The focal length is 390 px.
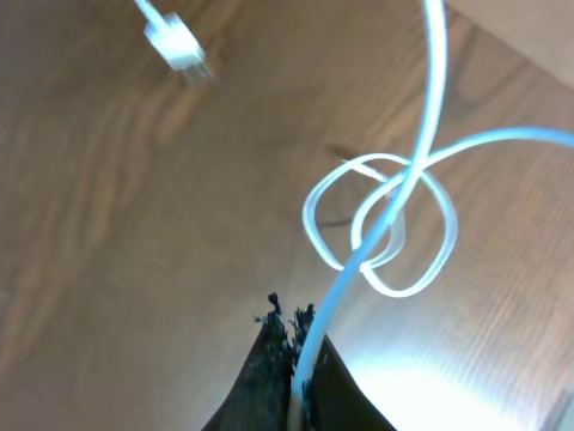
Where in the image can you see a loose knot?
(384,234)

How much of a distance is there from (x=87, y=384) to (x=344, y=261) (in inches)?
10.13

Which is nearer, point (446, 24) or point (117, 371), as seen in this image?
point (117, 371)

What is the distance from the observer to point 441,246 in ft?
1.23

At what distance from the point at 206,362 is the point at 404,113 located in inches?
11.87

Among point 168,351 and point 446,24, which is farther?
point 446,24

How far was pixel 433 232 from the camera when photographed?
0.37 meters

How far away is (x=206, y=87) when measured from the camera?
368 millimetres

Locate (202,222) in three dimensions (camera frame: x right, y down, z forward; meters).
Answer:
(-0.078, 0.006, 0.360)

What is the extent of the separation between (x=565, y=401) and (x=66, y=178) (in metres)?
0.52

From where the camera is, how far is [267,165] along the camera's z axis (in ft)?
1.21

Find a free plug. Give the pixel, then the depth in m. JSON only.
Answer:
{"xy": [173, 43], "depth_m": 0.368}

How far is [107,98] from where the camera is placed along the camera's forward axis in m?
0.36

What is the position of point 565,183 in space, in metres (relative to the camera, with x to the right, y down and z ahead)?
(0.278, -0.032, 0.387)

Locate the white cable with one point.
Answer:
(429, 108)

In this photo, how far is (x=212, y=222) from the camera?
360 mm

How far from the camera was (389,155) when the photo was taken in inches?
14.79

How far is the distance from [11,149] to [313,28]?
0.31m

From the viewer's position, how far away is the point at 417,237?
1.224 feet
